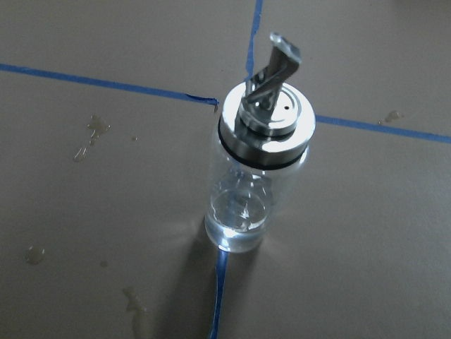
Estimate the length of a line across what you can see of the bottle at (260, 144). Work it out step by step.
Physical size ≈ 5.4 cm
Opposite edges: (216, 130), (305, 160)
Size in the image = √((305 − 216)² + (160 − 130)²) = 94 px
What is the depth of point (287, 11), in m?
0.482
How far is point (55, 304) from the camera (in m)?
0.270
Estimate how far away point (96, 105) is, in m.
0.369
